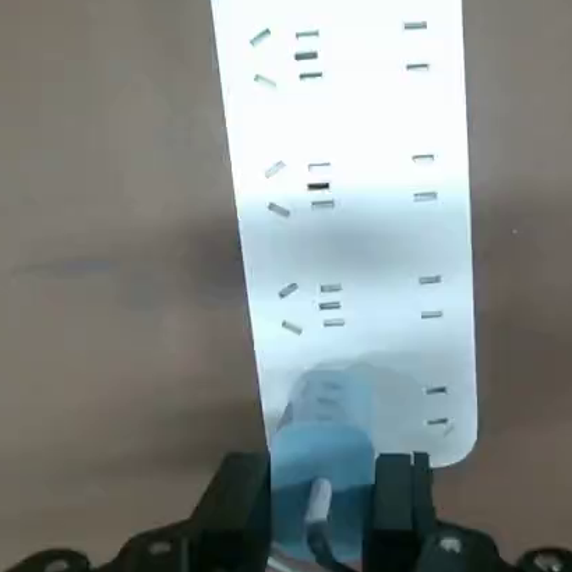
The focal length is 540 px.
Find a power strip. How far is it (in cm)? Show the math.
Pixel: (348, 154)
Opposite edges: (239, 222), (469, 213)
Size in the image = sqrt((469 - 239)^2 + (222 - 213)^2) = 230 px
Physical size: about 7.9 cm
Depth = focal length * physical size / size in the image = 540 * 7.9 / 230 = 18.5 cm
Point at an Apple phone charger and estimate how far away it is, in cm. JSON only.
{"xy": [322, 452], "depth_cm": 13.0}
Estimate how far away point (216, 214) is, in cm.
20.5
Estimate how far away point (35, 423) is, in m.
0.221
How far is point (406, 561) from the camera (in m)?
0.110
